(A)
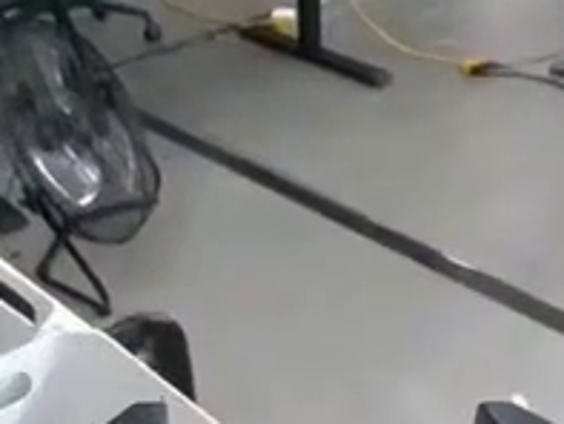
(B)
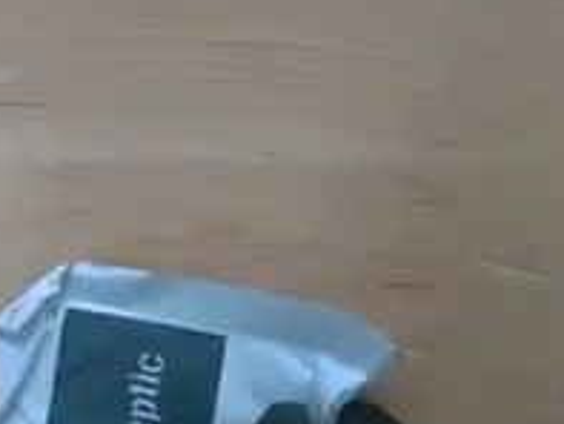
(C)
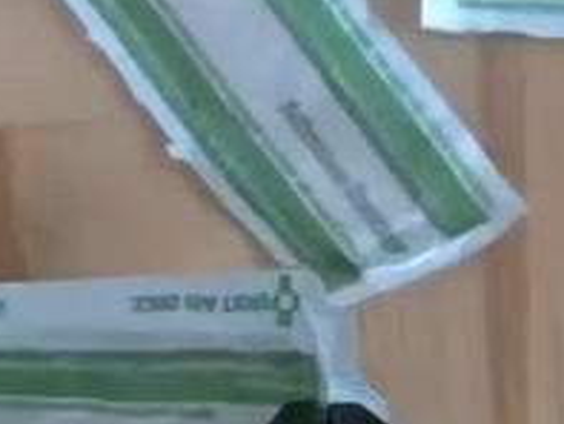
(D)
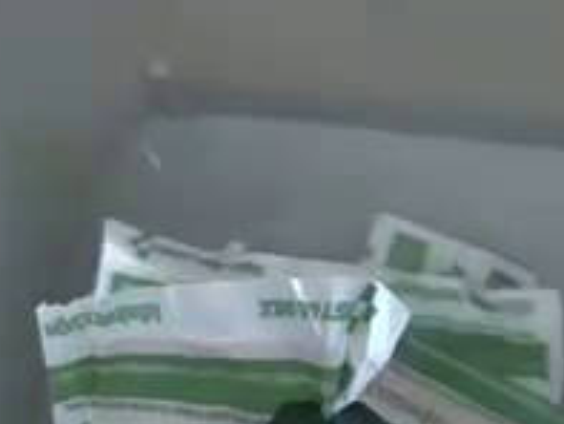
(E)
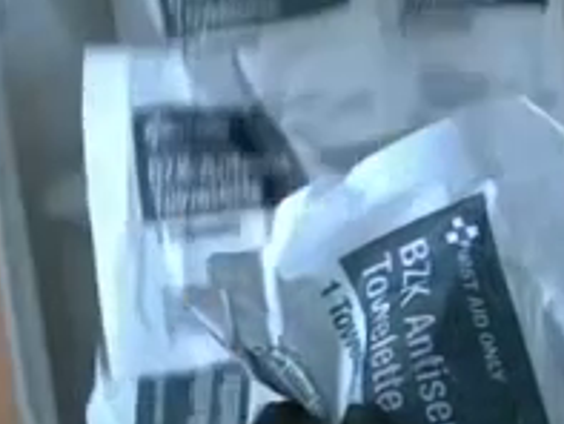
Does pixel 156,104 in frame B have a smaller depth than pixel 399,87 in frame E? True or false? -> True.
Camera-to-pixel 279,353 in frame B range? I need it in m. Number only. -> 0.11
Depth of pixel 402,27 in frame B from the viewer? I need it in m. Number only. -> 0.10
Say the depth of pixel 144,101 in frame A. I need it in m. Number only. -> 3.13
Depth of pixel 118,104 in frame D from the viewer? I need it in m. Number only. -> 0.20
